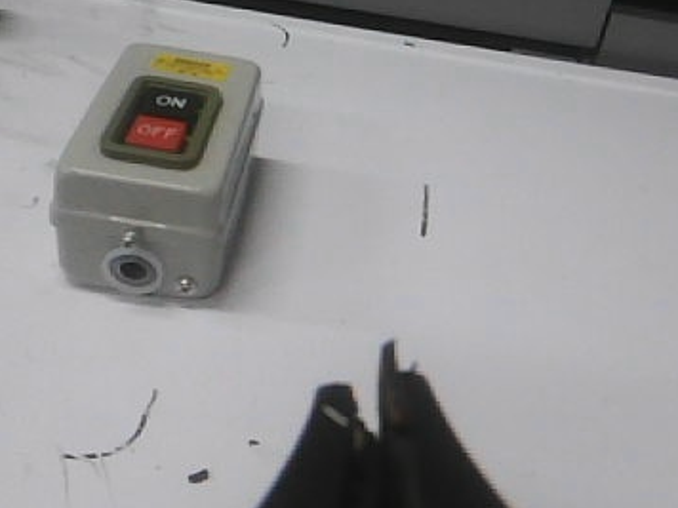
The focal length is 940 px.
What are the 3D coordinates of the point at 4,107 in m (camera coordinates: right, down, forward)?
(-0.147, -0.065, 0.415)

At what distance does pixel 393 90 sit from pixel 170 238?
0.20 m

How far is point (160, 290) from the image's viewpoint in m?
0.33

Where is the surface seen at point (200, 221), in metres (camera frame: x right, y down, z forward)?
(-0.046, -0.011, 0.310)

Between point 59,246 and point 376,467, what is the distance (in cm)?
25.2

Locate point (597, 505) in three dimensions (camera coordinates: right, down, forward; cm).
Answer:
(7.9, 7.7, 29.2)

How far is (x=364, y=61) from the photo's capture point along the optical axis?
0.49 metres

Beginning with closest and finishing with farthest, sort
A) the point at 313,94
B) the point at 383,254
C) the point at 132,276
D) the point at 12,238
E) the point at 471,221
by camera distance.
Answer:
1. the point at 132,276
2. the point at 12,238
3. the point at 383,254
4. the point at 471,221
5. the point at 313,94

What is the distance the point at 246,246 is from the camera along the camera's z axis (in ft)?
1.20

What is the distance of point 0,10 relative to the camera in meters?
0.48

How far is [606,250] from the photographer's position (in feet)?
1.29

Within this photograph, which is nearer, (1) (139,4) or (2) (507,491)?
(2) (507,491)

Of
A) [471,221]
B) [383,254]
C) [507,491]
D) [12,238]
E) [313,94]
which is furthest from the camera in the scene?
[313,94]

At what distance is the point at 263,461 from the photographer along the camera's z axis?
0.950ft

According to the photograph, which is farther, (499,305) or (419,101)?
(419,101)

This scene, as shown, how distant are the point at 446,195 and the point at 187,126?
132 millimetres

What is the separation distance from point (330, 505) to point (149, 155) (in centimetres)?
24.0

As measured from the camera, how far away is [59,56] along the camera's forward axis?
454 millimetres

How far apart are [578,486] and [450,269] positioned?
0.340 ft

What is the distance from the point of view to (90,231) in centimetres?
31.5

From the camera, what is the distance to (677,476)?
1.000 ft

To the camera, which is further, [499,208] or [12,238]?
[499,208]

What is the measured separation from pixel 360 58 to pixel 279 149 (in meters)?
0.10
